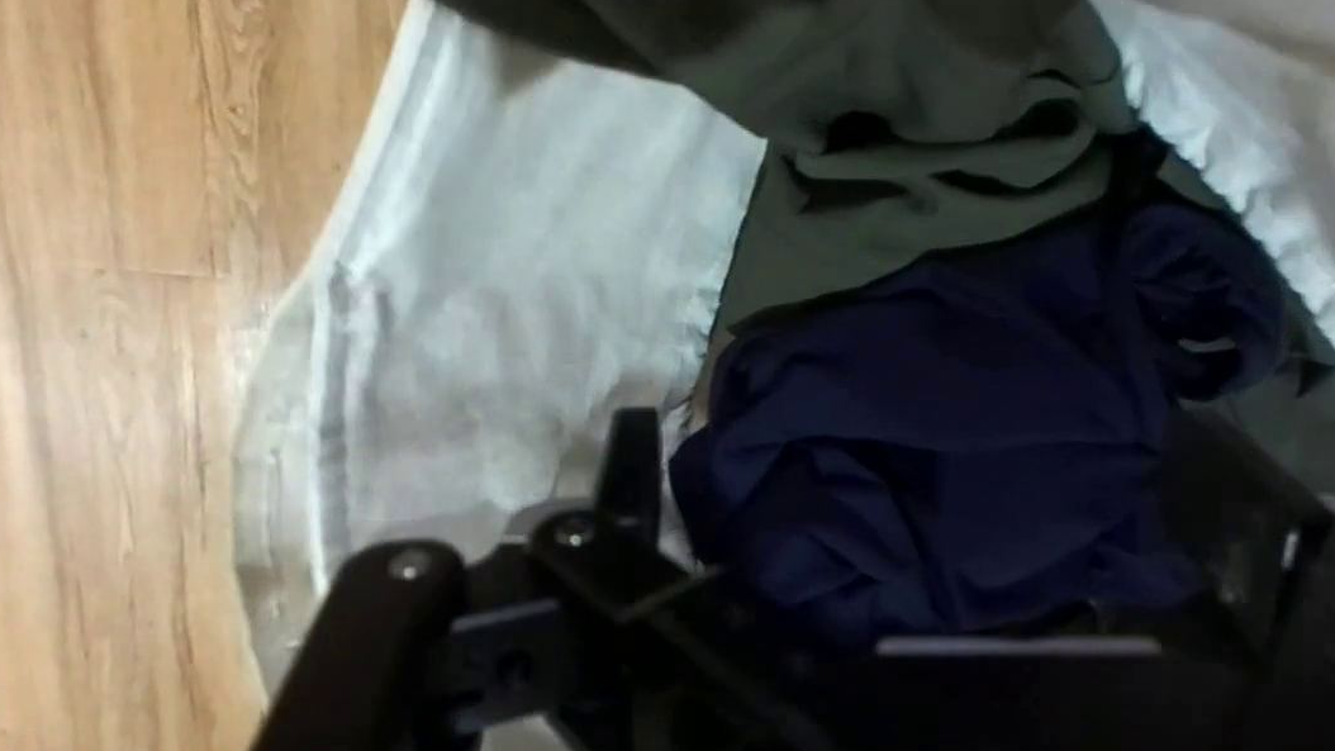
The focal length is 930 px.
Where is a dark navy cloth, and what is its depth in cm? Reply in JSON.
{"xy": [913, 474], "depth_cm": 37.0}
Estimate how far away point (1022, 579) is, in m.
0.370
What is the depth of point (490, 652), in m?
0.112
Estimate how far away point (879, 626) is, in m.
0.366
